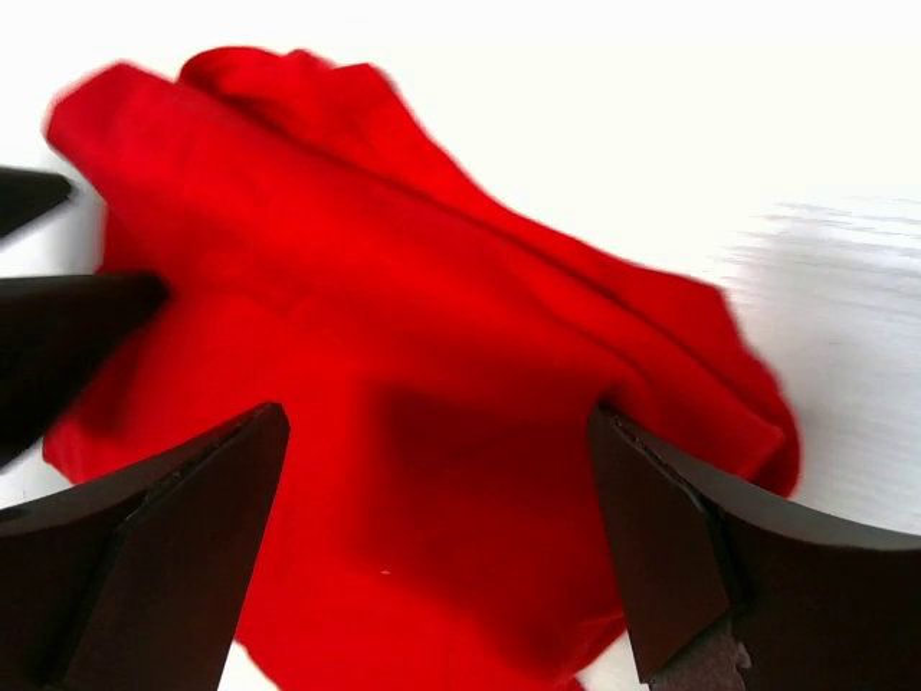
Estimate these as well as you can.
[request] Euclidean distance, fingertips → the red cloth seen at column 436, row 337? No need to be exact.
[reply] 3 centimeters
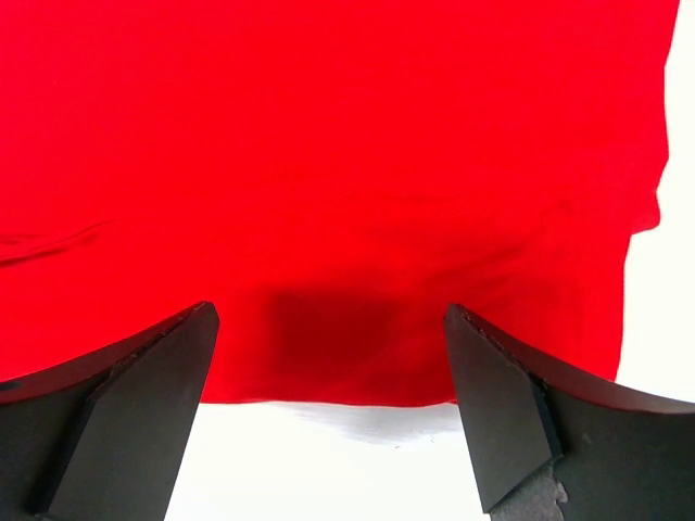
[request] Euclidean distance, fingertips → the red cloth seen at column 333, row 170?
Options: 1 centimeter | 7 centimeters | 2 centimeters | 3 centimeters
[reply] 7 centimeters
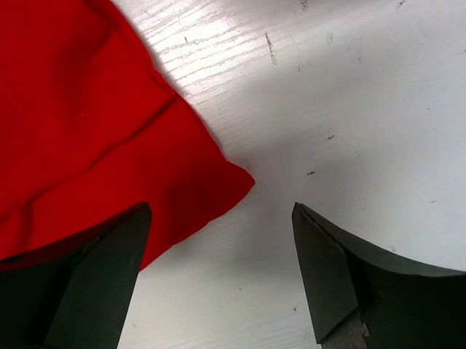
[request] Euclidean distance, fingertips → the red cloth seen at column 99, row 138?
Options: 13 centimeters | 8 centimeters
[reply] 8 centimeters
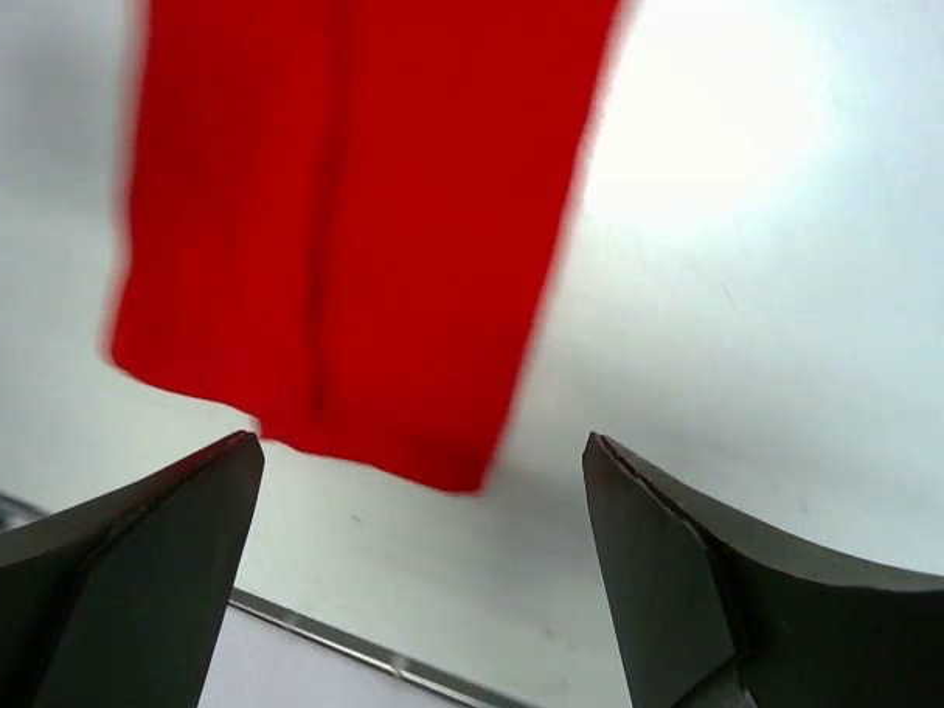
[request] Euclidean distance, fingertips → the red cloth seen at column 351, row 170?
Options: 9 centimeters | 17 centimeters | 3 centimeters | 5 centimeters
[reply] 17 centimeters
